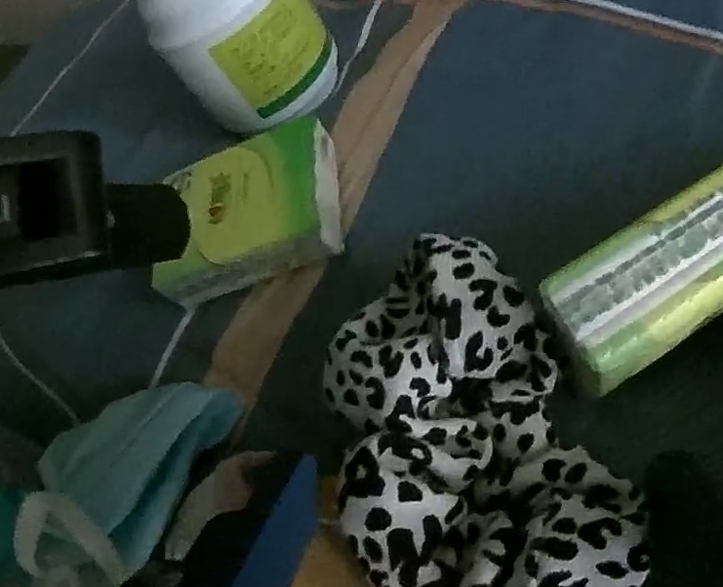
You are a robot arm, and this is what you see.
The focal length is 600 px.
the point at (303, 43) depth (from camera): 20.7 centimetres
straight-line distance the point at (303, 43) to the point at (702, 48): 14.0 centimetres
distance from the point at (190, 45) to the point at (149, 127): 8.2 centimetres
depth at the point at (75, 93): 30.6 centimetres
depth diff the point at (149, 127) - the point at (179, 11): 8.2 centimetres
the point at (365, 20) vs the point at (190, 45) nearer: the point at (190, 45)
